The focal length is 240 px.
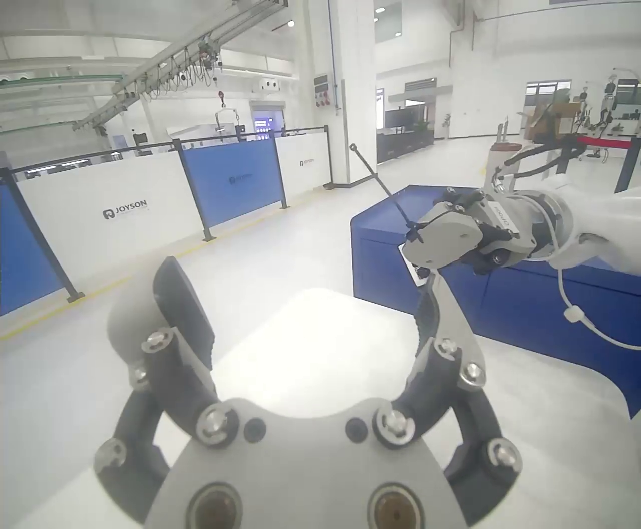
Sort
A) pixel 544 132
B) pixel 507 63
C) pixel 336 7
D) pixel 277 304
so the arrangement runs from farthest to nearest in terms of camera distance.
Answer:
pixel 507 63 → pixel 336 7 → pixel 544 132 → pixel 277 304

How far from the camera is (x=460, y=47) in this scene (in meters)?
4.659

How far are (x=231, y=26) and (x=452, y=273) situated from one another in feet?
19.115

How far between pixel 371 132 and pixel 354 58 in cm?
130.7

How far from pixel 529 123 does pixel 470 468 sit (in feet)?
11.264

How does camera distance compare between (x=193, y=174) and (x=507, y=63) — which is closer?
(x=193, y=174)

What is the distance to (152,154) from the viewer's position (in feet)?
7.968

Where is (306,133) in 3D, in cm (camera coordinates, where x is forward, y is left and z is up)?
(416.5, 8.3, 229.4)

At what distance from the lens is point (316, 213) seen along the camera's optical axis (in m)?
3.552

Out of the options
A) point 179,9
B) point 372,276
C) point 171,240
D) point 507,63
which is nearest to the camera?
point 372,276

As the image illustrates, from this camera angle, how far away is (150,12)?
366.6cm

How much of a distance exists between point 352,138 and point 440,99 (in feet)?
8.759

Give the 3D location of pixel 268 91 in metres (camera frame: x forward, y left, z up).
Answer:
(4.728, 0.866, 3.480)

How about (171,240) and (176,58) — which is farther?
(176,58)

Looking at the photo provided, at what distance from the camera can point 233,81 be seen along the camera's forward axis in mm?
4608

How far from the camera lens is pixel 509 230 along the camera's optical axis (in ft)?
0.649

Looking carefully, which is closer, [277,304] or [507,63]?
[277,304]

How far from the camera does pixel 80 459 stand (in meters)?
0.884

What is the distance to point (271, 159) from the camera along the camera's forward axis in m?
3.608

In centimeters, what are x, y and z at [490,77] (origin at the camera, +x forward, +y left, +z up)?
(459.1, -368.5, 384.5)

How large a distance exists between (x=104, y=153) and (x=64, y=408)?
7.704 ft

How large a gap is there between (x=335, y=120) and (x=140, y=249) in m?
3.810

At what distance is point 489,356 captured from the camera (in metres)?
0.385
